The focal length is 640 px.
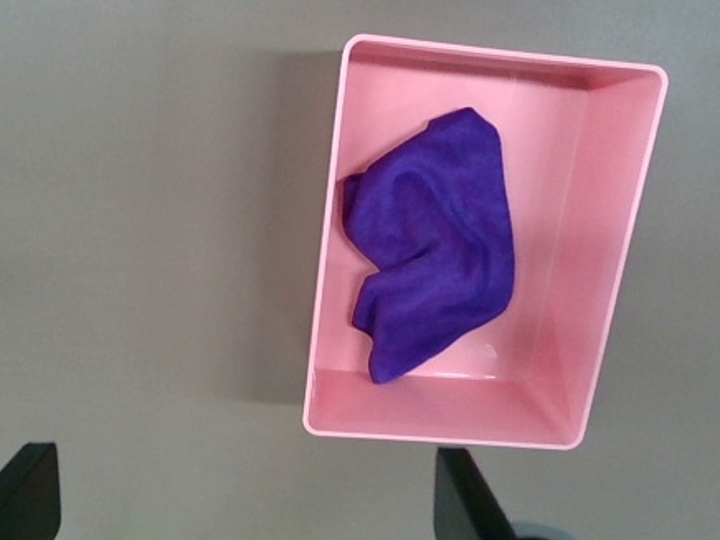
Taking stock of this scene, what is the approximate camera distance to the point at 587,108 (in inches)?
22.75

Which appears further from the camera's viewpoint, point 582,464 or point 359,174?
point 582,464

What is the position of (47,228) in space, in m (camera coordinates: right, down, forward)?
(-0.282, -0.037, 0.550)

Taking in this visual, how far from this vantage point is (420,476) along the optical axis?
68.2 centimetres

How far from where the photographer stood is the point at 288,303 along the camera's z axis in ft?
1.980

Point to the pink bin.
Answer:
(326,326)

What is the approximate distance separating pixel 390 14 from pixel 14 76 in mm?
324

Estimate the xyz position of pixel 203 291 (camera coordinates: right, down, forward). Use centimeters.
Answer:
(-14.6, 2.0, 58.9)

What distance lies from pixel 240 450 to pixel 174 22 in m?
0.413

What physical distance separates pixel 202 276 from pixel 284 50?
0.217 meters

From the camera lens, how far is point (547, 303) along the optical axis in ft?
2.075

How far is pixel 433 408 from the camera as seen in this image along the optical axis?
0.591 metres

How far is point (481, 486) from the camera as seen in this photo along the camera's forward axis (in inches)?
5.36

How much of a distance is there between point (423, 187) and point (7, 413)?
455mm

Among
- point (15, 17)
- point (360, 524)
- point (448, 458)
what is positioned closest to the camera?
point (448, 458)

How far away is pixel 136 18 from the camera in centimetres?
50.4

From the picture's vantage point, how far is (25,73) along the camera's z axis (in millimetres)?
505

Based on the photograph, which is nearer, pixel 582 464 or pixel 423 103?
pixel 423 103
